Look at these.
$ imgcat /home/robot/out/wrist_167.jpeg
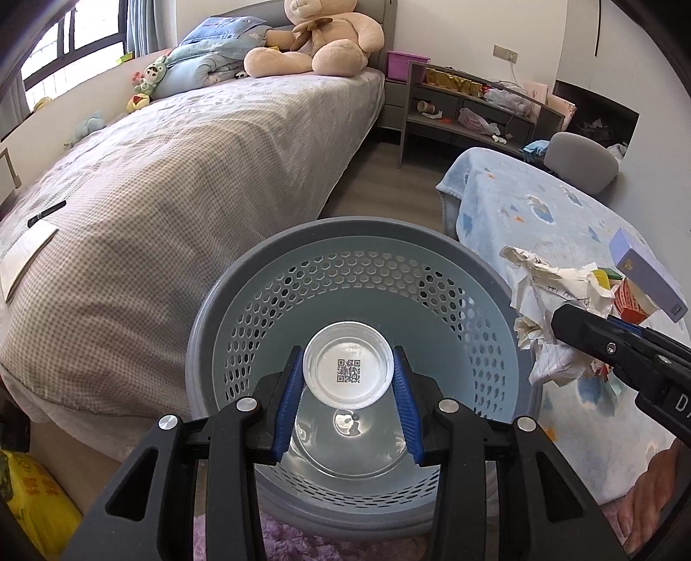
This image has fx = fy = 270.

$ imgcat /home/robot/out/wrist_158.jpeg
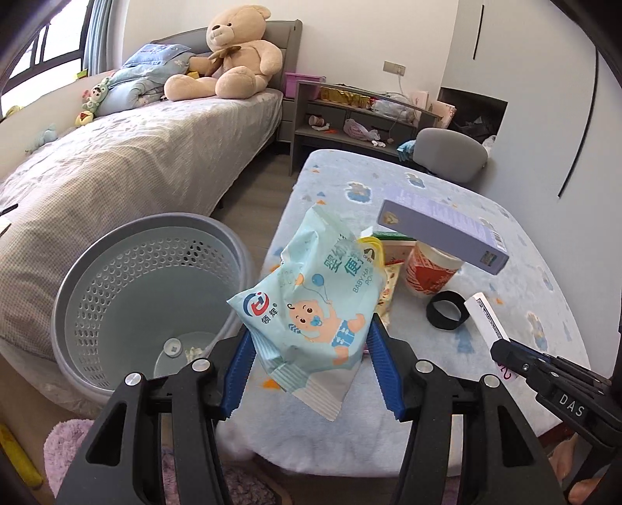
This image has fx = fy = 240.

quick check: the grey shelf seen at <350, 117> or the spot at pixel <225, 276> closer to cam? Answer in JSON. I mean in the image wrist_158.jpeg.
{"estimate": "spot at pixel <225, 276>"}

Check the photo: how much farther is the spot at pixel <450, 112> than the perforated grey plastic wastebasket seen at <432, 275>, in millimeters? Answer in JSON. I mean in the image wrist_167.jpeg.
{"estimate_mm": 923}

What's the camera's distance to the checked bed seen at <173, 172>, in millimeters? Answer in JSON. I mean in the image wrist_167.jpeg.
{"estimate_mm": 277}

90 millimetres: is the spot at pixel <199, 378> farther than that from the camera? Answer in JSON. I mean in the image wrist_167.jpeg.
{"estimate": true}

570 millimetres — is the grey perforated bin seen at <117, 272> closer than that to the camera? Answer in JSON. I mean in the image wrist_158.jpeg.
{"estimate": true}

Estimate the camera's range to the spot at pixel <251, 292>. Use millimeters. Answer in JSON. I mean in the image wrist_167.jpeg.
{"estimate_mm": 228}

